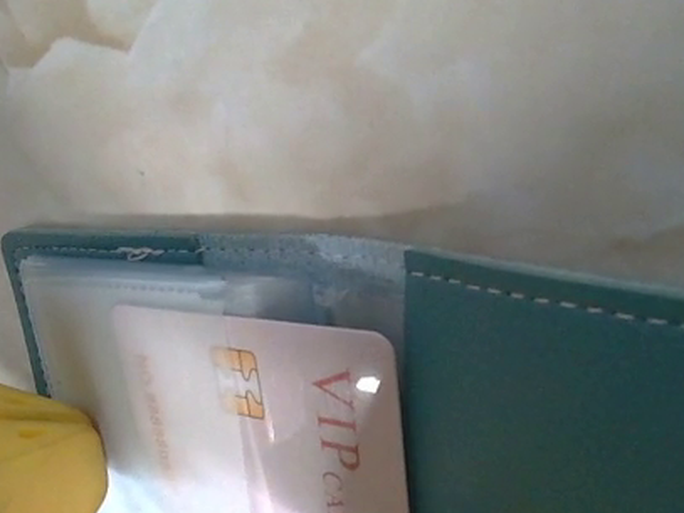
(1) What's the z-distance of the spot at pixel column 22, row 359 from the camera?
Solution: 15.7cm
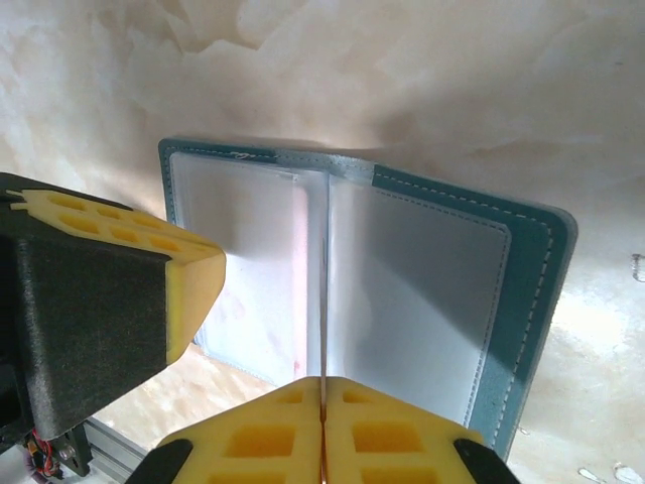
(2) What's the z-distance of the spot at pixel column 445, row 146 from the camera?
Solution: 11.7cm
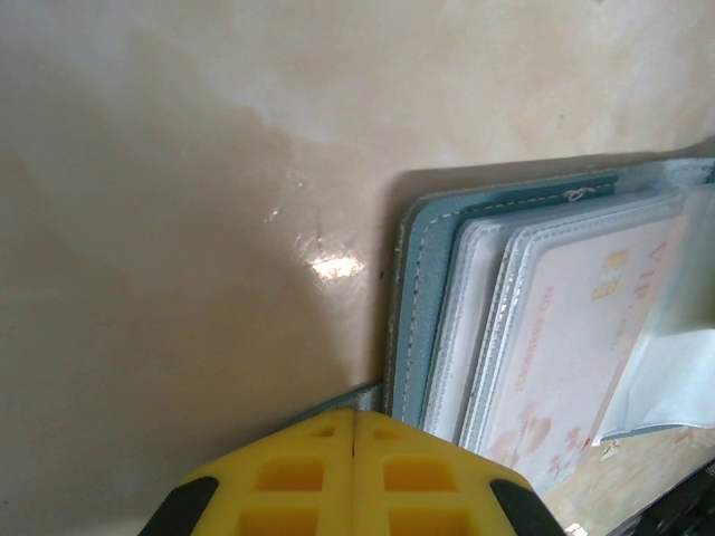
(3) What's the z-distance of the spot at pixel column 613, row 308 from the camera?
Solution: 10.6cm
